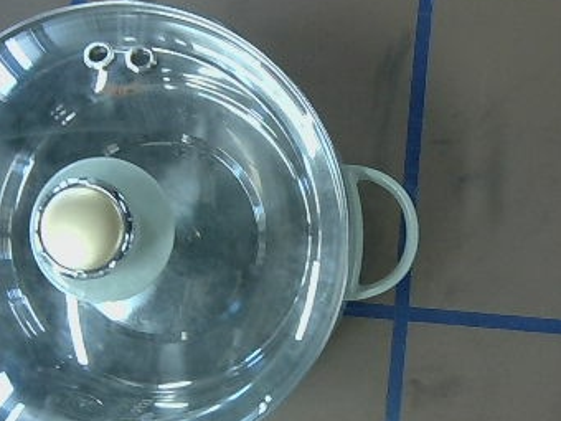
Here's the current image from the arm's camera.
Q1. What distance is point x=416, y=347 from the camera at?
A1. 515 millimeters

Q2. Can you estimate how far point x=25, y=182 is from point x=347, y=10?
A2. 241 millimeters

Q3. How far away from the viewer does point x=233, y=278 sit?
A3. 477 millimeters

